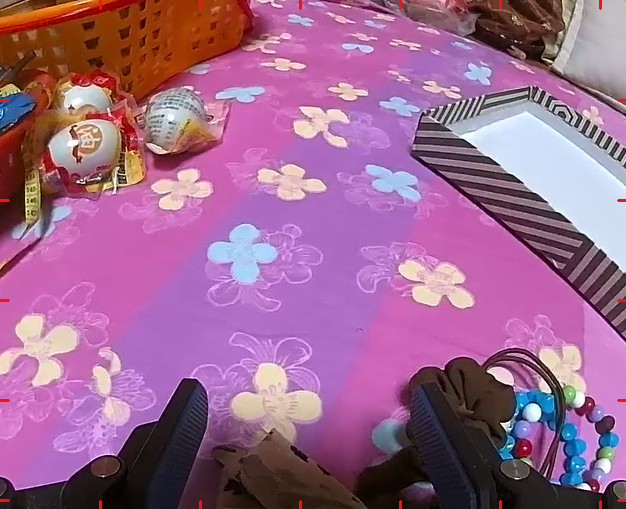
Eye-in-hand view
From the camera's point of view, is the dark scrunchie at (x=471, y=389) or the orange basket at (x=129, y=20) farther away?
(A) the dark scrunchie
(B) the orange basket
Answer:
B
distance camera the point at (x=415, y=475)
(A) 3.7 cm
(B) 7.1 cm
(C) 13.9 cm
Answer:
C
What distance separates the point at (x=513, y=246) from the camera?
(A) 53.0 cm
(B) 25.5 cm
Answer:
B
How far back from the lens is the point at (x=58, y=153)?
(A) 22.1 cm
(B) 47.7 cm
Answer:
A
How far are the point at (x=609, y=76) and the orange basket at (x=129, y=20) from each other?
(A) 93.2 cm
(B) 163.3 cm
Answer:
A
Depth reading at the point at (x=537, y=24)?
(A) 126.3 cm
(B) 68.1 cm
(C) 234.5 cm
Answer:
B
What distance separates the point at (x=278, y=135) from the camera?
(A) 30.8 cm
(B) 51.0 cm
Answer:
A
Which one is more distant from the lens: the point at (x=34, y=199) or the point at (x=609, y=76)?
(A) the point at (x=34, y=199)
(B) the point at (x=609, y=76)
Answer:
B
